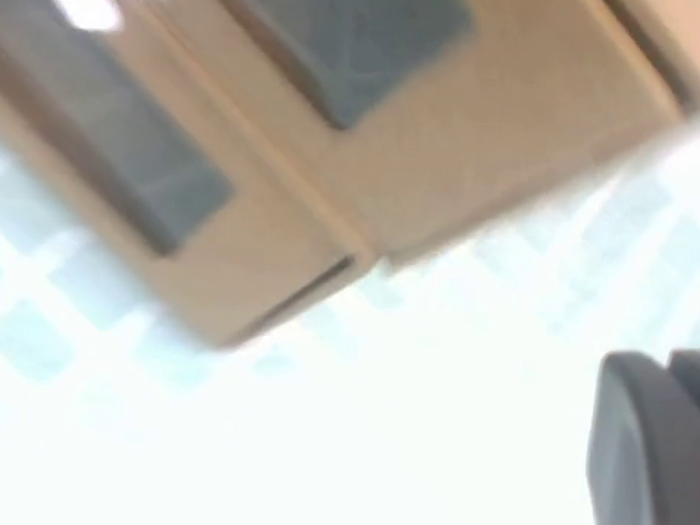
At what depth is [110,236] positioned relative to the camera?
430 millimetres

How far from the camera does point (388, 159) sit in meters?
0.299

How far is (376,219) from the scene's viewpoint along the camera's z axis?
0.323m

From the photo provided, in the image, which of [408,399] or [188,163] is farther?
[408,399]

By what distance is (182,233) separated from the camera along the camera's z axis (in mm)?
401

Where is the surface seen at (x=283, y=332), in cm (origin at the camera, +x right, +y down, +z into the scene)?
(-3.5, 3.7, 47.2)

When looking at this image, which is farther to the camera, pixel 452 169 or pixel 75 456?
pixel 75 456

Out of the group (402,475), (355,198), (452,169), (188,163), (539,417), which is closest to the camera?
(452,169)

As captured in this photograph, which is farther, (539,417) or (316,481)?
(539,417)

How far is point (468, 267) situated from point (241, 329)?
17.7 centimetres

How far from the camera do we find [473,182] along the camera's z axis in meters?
0.287

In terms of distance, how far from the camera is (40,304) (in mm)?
416

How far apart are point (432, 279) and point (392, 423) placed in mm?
96

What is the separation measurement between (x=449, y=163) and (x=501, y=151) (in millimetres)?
20

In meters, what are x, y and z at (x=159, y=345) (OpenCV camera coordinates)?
(-0.094, 0.041, 0.437)

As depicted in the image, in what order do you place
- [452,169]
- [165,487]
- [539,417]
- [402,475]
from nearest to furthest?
[452,169] < [165,487] < [402,475] < [539,417]

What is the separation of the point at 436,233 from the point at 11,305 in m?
0.214

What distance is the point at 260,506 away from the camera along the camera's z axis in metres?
0.432

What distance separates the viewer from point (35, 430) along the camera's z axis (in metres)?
0.396

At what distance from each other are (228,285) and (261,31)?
146 millimetres

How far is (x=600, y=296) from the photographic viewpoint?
0.593 metres

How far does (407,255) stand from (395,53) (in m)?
0.087

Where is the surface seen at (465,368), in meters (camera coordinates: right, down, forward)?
(0.067, 0.062, 0.519)
